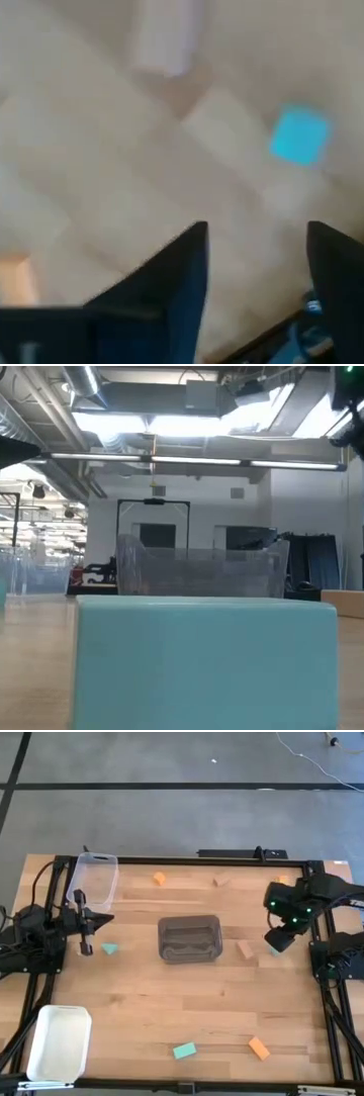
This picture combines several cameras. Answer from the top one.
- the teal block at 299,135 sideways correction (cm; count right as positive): 3.9
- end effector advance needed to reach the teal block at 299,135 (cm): 13.0
